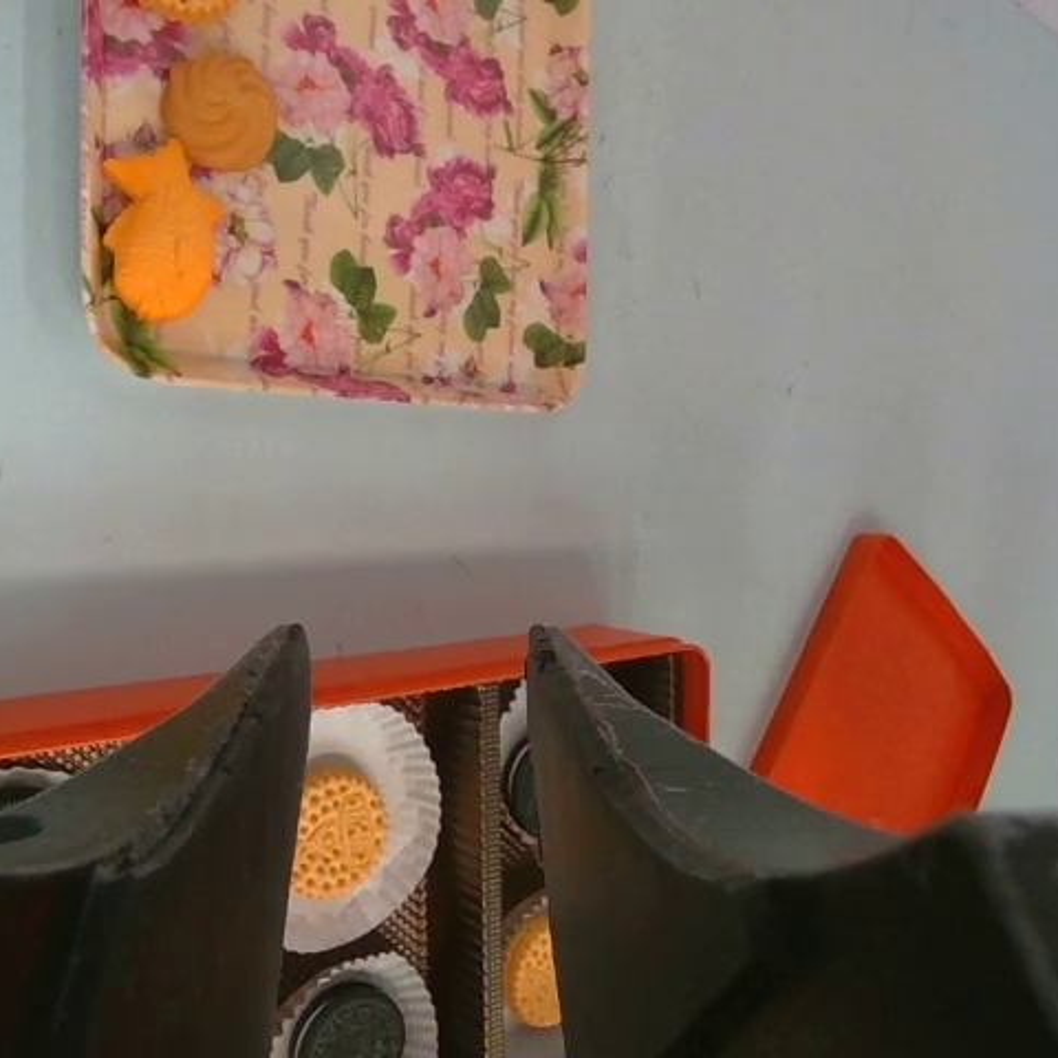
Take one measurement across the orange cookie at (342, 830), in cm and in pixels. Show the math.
Physical span ≈ 4.9 cm
Edges: (333, 899), (351, 770)
Span in the image = √((351 − 333)² + (899 − 770)²) = 130 px
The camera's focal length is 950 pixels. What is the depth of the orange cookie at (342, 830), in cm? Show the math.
Distance = focal length × physical span / span in the image = 950 × 4.9 / 130 = 35.8 cm
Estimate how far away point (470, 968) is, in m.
0.37
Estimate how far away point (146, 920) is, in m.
0.06
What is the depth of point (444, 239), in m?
0.39
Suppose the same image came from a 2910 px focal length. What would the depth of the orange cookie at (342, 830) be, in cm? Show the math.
Distance = focal length × physical span / span in the image = 2910 × 4.9 / 130 = 109.7 cm
